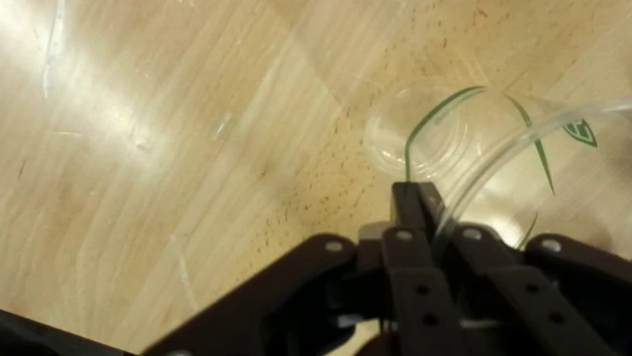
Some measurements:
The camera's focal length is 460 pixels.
**Question:** Quick one: depth of point (97, 146)? Reply in plain English.
**Answer:** Maybe 255 mm.

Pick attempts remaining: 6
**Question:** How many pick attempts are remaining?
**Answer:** There are 6 pick attempts remaining.

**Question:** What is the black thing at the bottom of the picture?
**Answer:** It is a mechanical gripper with jointed parts and visible screws.

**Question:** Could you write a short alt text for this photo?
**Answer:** A black robotic gripper holds the rim of a clear plastic cup with green markings over a light wooden surface.

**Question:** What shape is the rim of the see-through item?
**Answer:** Round, seen as a curve

**Question:** Looking at this photo, what's the depth of point (496, 336)? Reply in plain English.
**Answer:** Around 89 mm.

**Question:** What's the depth of the cup at pixel (569, 159) in this frame? Reply in plain English.
**Answer:** Approximately 248 mm.

